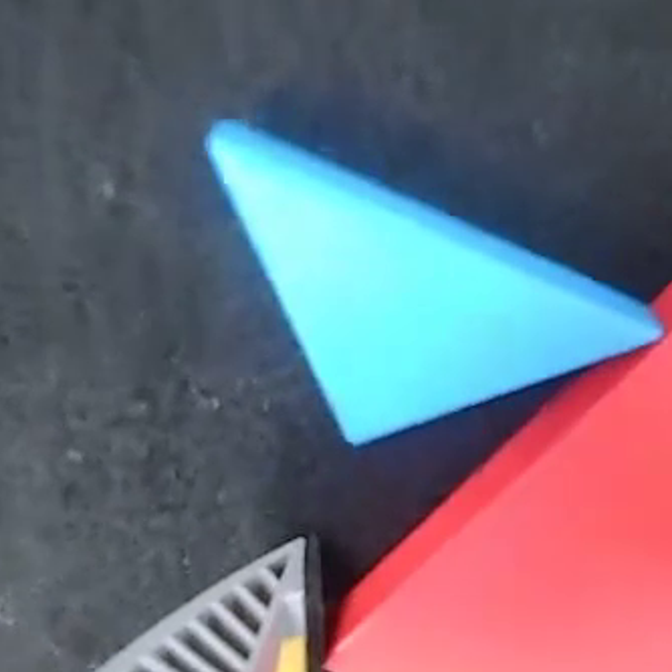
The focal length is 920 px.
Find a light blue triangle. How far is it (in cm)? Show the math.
Position in the image: (406, 291)
Edges: (343, 434), (444, 212)
Apparent span = √((444 − 343)² + (434 − 212)²) = 244 px
Physical span ≈ 2.4 cm
Distance from the camera = focal length × physical span / apparent span = 920 × 2.4 / 244 = 9.0 cm
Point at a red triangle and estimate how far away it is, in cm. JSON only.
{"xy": [588, 626], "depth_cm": 10.8}
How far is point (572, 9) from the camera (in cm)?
8.1
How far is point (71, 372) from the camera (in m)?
0.10
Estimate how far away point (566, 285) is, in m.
0.09
